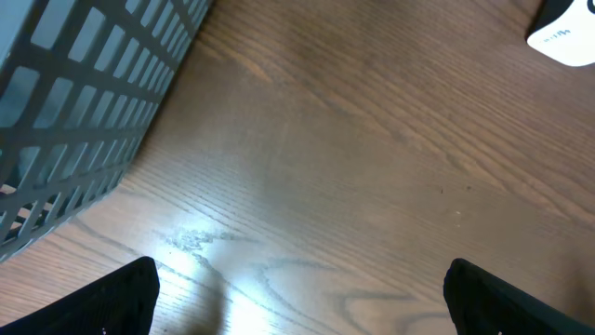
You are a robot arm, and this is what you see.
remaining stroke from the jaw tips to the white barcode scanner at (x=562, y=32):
0.318 meters
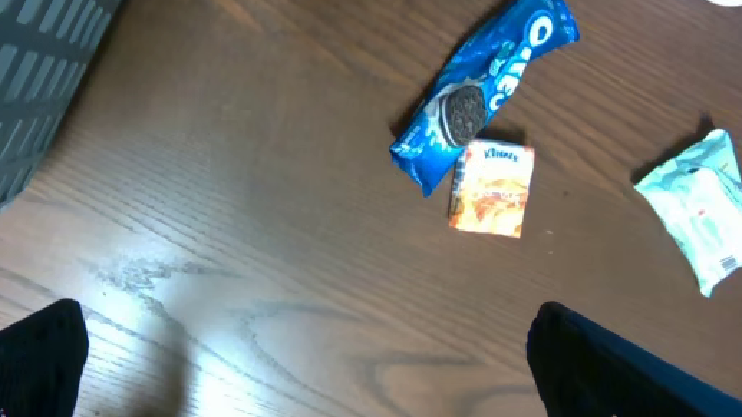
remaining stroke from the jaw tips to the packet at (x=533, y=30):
0.276 meters
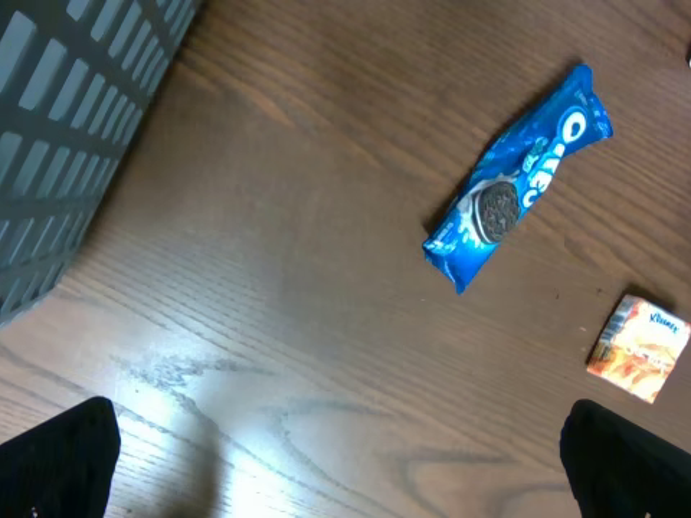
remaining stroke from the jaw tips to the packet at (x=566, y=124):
0.276 meters
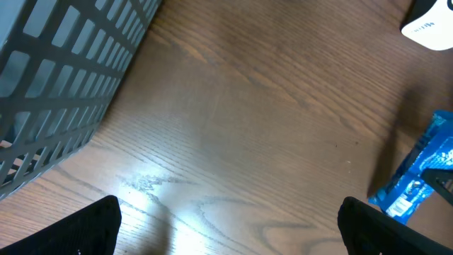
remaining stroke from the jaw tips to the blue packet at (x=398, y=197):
0.193 meters
